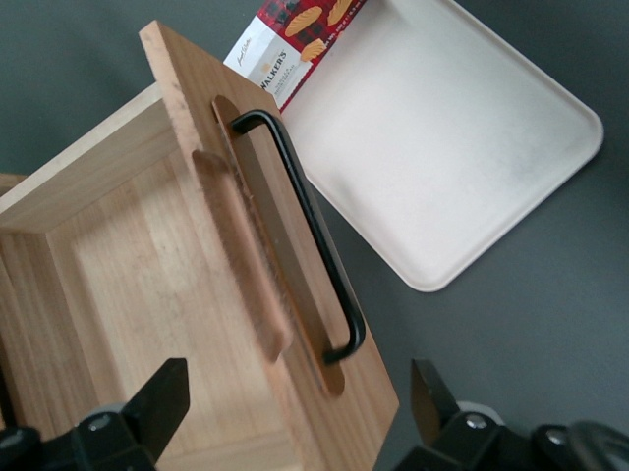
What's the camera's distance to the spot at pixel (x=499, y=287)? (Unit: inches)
Roughly 17.2 inches from the viewpoint.
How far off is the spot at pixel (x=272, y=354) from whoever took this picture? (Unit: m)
The spot at pixel (x=272, y=354) sits about 0.199 meters away.
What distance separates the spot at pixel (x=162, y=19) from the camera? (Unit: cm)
Close to 59.3 centimeters.
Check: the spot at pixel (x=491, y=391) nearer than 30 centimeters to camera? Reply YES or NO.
NO
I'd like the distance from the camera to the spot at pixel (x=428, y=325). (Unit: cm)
Its depth is about 47.4 centimeters.
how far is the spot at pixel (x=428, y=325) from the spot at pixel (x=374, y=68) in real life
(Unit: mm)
~330 millimeters
